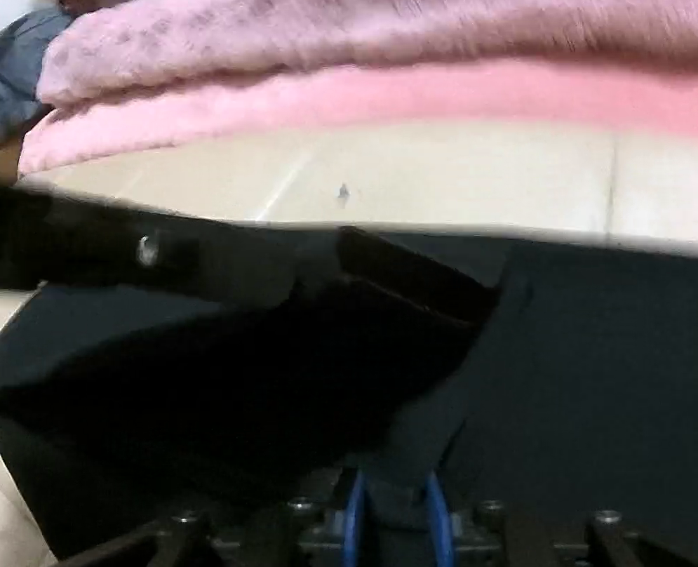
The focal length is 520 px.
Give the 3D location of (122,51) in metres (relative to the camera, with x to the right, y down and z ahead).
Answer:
(-0.261, -0.272, 0.522)

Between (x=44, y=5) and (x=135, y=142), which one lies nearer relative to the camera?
(x=135, y=142)

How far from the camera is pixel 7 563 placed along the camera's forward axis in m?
0.195

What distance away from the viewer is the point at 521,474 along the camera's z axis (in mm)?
136

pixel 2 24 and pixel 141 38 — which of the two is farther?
pixel 2 24

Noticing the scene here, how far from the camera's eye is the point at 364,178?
30.4 centimetres

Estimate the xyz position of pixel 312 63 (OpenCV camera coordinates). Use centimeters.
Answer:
(-3.4, -19.0, 42.6)

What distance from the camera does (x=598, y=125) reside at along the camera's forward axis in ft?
0.916

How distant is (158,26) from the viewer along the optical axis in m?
0.491

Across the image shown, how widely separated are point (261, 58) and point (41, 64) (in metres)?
1.136

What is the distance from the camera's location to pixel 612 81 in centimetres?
29.5

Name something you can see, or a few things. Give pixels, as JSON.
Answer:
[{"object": "pants", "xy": [682, 389]}]

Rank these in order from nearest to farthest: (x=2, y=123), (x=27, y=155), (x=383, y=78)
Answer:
(x=383, y=78) < (x=27, y=155) < (x=2, y=123)

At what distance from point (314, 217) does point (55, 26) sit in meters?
1.412

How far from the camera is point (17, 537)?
20.4cm

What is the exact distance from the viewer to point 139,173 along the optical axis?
0.449 m

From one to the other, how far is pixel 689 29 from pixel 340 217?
0.258 m

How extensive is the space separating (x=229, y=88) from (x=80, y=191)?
18.5 cm
